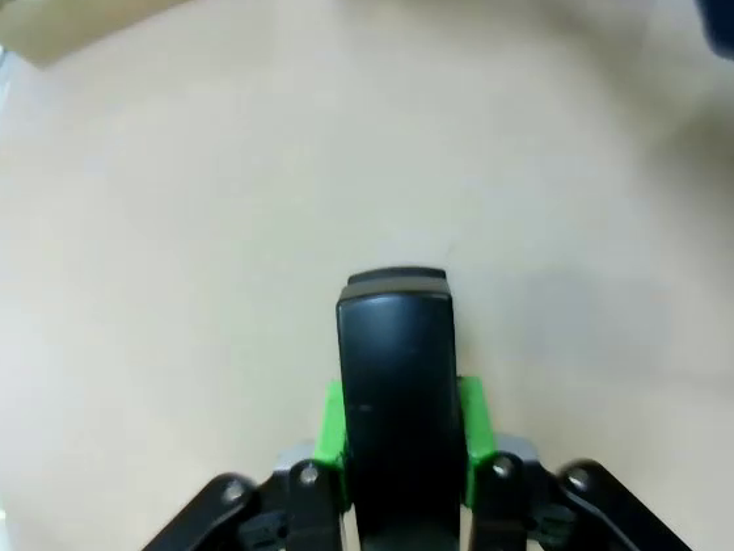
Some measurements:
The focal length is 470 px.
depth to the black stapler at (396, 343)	11.3 cm
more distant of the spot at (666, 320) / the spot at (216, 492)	The spot at (666, 320)
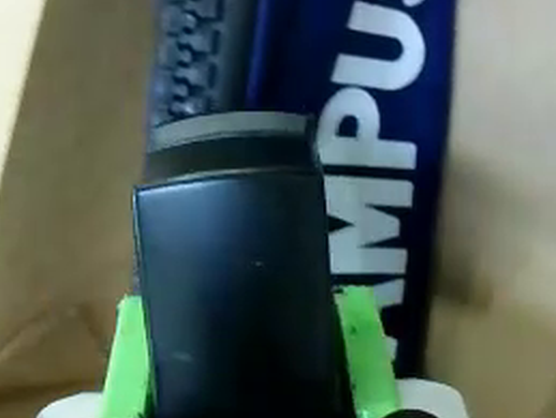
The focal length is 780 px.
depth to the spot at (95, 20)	23.7 cm
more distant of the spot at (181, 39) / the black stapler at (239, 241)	The spot at (181, 39)
